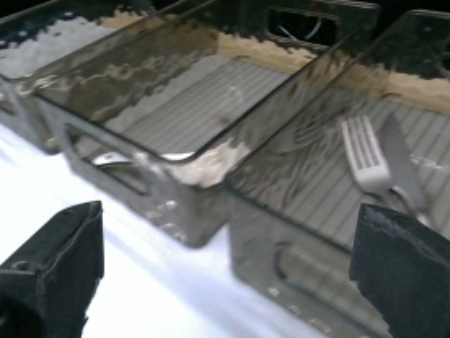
the fork broader than 0.48 inches
Answer yes or no. -> yes
